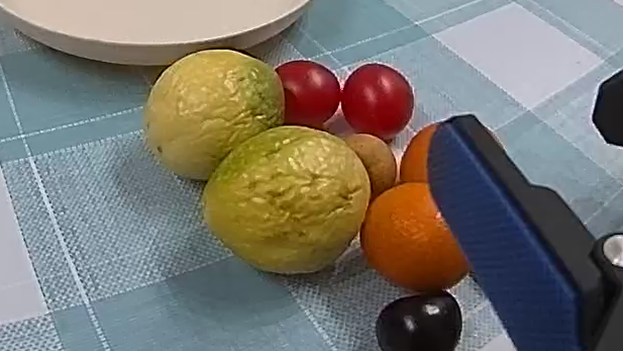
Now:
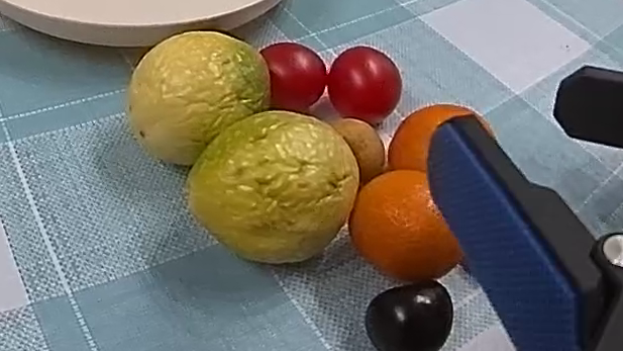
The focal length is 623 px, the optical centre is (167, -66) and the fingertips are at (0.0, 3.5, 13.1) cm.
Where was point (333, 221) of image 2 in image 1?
[344, 232]
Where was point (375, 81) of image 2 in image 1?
[387, 97]
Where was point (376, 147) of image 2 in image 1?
[388, 161]
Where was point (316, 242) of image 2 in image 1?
[328, 253]
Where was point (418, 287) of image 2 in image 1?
[427, 297]
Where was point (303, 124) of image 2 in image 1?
[316, 139]
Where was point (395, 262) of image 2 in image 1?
[405, 273]
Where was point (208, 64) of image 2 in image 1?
[224, 81]
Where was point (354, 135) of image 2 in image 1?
[367, 149]
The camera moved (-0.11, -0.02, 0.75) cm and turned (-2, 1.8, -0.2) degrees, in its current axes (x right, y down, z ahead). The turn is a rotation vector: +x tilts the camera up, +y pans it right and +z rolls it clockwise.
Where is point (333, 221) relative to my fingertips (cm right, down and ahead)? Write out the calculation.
Same point in image 1: (344, 232)
Lens distortion: too large to triangulate
Depth: about 18.2 cm
Right of the camera: about 5.4 cm
Down from the camera: about 9.3 cm
Offset = (right, down, depth) - fingertips = (5.4, 9.3, 18.2) - (0.0, 3.5, 13.1) = (5.4, 5.8, 5.1) cm
Between the fingers? no
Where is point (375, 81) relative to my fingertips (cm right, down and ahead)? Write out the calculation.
Same point in image 1: (387, 97)
Lens distortion: too large to triangulate
Depth: about 25.3 cm
Right of the camera: about 9.0 cm
Down from the camera: about 6.4 cm
Offset = (right, down, depth) - fingertips = (9.0, 6.4, 25.3) - (0.0, 3.5, 13.1) = (9.0, 2.9, 12.2) cm
Between the fingers? no
